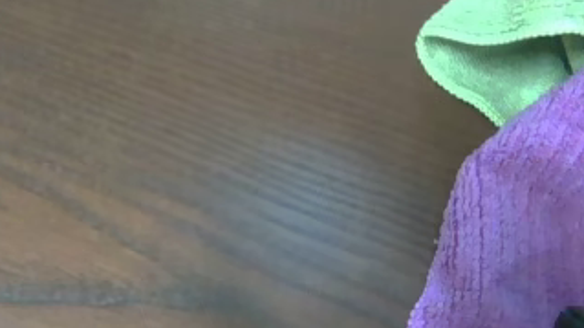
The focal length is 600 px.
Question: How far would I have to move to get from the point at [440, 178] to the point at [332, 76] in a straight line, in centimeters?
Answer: 6.4

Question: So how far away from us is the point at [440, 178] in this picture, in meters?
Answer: 0.243

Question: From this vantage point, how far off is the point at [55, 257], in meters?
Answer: 0.201

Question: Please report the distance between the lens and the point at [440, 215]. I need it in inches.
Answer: 9.2

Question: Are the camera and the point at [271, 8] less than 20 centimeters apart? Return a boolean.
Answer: False

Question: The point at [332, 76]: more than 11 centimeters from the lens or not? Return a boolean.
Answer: True

